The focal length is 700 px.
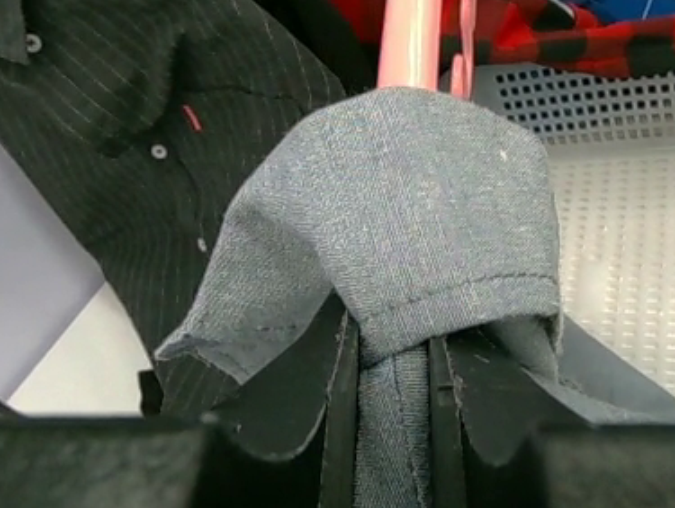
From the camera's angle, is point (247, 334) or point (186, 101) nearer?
point (247, 334)

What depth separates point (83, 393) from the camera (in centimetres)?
75.2

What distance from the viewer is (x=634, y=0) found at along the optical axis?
641mm

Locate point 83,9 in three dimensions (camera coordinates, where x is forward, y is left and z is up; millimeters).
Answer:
(420, 150, 145)

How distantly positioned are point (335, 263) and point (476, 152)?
0.100 ft

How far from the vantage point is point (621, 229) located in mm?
555

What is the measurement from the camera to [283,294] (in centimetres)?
13.8

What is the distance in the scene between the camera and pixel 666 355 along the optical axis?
0.48 m

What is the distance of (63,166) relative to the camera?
58.6cm

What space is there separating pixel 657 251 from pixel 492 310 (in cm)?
47.9

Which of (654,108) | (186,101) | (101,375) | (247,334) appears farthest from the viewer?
(101,375)

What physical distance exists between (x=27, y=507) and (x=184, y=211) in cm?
55.2

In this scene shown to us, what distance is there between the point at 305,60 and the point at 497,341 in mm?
312

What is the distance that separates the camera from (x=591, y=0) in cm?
64.1

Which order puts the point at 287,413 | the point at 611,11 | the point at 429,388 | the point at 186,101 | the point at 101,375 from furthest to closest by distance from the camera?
the point at 101,375 → the point at 611,11 → the point at 186,101 → the point at 429,388 → the point at 287,413

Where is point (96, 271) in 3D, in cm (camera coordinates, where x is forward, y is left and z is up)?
(84.5, 27.7, -1.8)

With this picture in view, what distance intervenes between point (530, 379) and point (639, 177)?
54.3cm

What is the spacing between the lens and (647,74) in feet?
1.58

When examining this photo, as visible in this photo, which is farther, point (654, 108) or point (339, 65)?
point (654, 108)

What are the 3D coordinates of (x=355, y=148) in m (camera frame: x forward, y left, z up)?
(0.116, -0.003, 0.017)

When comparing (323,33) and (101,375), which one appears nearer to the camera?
(323,33)

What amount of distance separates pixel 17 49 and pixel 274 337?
0.36 meters

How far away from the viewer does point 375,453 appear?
4.18 inches
